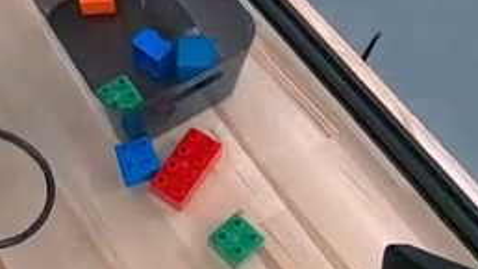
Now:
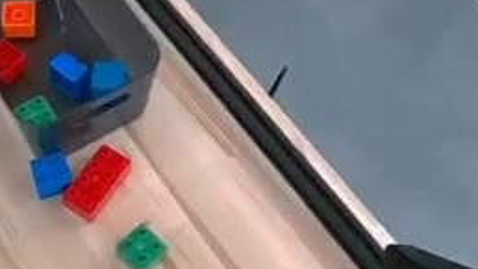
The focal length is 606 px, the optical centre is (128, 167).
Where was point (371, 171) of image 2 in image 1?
[462, 141]
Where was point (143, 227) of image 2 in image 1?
[237, 216]
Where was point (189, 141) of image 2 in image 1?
[284, 122]
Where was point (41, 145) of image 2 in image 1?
[125, 129]
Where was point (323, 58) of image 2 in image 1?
[408, 19]
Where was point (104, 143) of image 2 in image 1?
[193, 126]
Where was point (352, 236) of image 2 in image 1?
[470, 223]
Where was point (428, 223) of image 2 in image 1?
out of view
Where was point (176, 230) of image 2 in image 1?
[273, 220]
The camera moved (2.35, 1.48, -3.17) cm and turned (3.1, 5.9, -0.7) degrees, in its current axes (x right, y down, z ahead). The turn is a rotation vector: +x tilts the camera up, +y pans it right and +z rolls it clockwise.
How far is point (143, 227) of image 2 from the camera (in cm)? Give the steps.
In image 1: (237, 216)
Lens distortion: small
Without the rotation = (237, 216) rotated by (-3.1, -5.9, 0.7) degrees = (173, 249)
Shift in x = 173 - 143 = 30 px
Pixels from centre = 173 - 128 = 45 px
Depth = (focal length * move right - pixels from centre * move ahead) / shift = (606 * 2.35 - 45 * (-3.17)) / 30 = (1424.1 - (-142.65)) / 30 = 1566.75 / 30 = 52.2 cm
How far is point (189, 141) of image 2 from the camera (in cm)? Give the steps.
In image 1: (284, 122)
Lens distortion: small
Without the rotation = (284, 122) rotated by (-3.1, -5.9, 0.7) degrees = (219, 157)
Shift in x = 219 - 189 = 30 px
Pixels from centre = 219 - 128 = 91 px
Depth = (focal length * move right - pixels from centre * move ahead) / shift = (606 * 2.35 - 91 * (-3.17)) / 30 = (1424.1 - (-288.47)) / 30 = 1712.57 / 30 = 57.1 cm
